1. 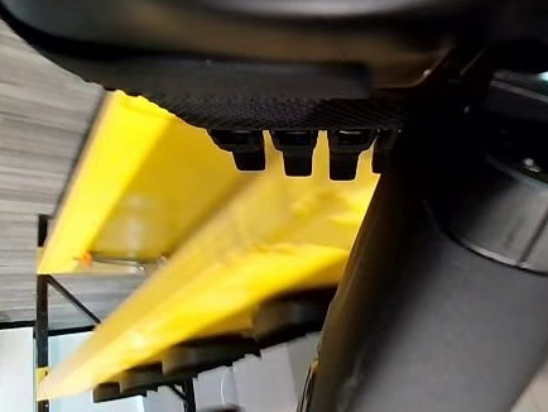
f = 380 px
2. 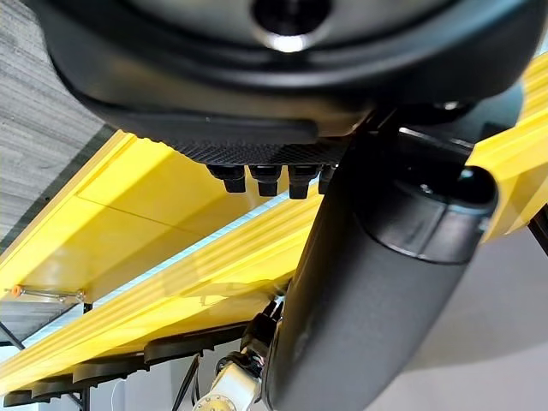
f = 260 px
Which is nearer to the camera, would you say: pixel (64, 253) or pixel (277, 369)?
Pixel (277, 369)
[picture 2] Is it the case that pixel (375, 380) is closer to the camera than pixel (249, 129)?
No
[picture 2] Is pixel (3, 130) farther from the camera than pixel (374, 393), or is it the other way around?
Pixel (3, 130)
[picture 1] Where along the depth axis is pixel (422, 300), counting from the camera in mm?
68 mm
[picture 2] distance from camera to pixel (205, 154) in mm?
85 mm
